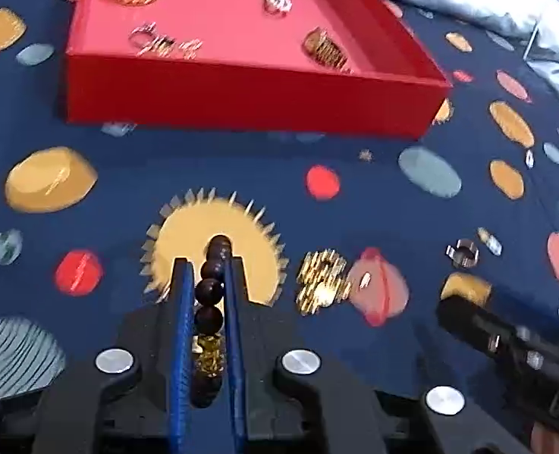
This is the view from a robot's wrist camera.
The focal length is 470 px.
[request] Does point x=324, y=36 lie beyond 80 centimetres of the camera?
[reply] No.
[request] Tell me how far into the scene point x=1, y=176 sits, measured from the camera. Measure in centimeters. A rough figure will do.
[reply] 21 centimetres.
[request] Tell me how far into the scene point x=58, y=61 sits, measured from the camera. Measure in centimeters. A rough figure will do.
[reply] 27 centimetres.
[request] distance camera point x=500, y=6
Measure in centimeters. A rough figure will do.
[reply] 53 centimetres.
